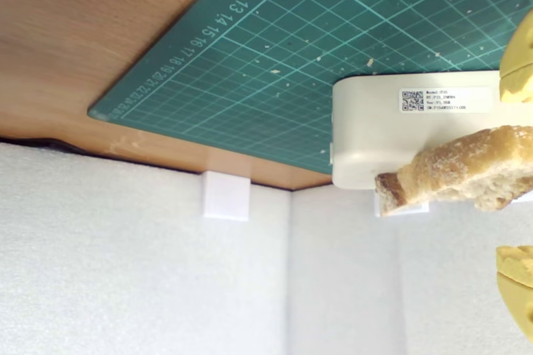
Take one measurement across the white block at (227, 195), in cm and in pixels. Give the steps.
Real size ≈ 7.3 cm
Endpoints: (202, 194), (249, 197)
Size in pixels = √((249 − 202)² + (197 − 194)²) = 47 px
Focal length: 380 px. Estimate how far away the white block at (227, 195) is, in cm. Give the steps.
Depth = focal length × real size / size in pixels = 380 × 7.3 / 47 = 59.0 cm
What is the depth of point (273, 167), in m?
0.526
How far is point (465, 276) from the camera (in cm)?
42.4
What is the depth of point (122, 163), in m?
0.490
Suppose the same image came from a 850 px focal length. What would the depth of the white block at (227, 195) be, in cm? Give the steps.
Depth = focal length × real size / size in pixels = 850 × 7.3 / 47 = 132.0 cm
